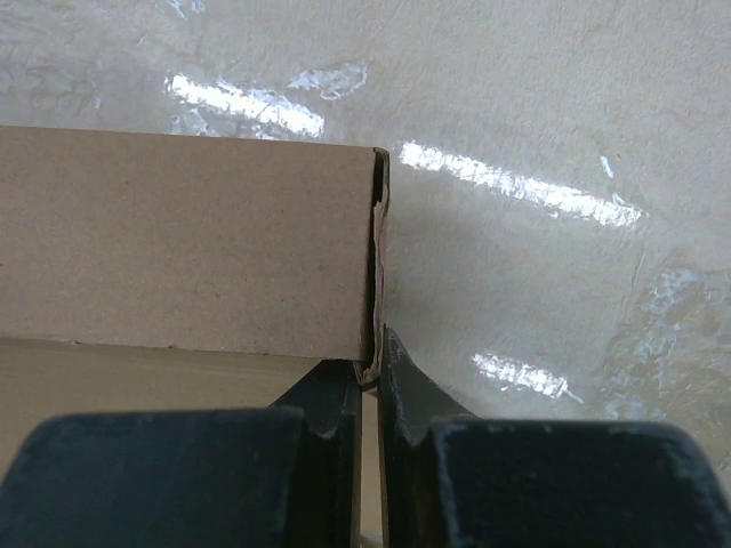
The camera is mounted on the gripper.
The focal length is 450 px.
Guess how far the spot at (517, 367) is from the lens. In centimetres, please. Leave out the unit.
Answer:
20.0
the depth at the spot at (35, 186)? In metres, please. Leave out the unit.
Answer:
0.100
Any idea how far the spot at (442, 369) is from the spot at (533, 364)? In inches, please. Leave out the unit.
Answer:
1.6
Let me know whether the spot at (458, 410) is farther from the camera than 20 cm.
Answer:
nope
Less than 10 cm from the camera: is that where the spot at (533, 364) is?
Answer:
nope
